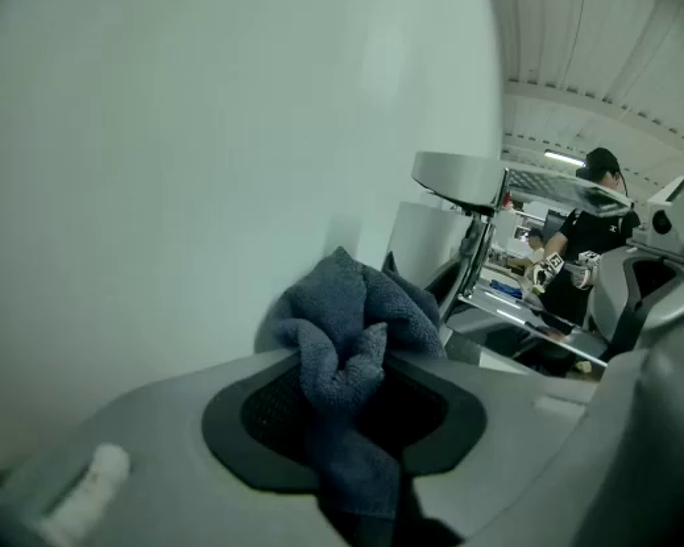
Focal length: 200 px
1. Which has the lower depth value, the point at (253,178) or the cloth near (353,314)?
The point at (253,178) is closest.
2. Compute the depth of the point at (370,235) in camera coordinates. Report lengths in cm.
About 15.6 centimetres.
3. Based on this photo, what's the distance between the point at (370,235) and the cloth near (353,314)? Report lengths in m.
Best guess: 0.073 metres.
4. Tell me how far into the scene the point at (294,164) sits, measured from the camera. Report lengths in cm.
8.1 centimetres, roughly.
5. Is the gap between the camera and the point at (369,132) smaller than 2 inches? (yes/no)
No.
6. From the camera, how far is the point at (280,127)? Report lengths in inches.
About 2.7 inches.
